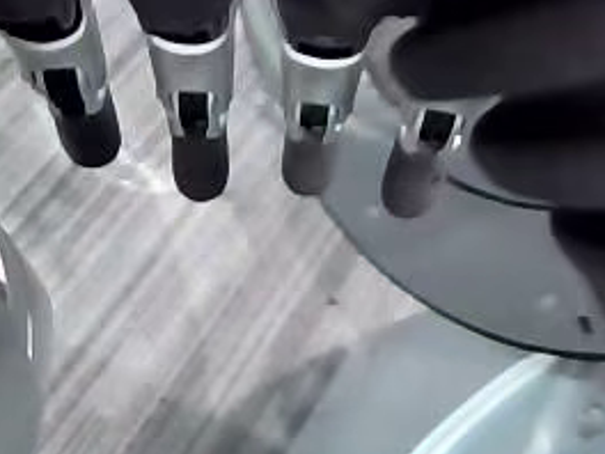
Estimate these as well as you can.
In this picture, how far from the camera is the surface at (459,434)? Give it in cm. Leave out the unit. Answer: 39.7
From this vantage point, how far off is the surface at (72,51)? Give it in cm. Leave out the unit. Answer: 15.6
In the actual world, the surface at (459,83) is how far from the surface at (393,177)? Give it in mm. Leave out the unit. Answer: 111
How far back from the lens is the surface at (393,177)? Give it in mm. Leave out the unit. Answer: 179
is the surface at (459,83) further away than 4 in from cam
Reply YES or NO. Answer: NO
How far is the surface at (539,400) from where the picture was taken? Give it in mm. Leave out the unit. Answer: 369
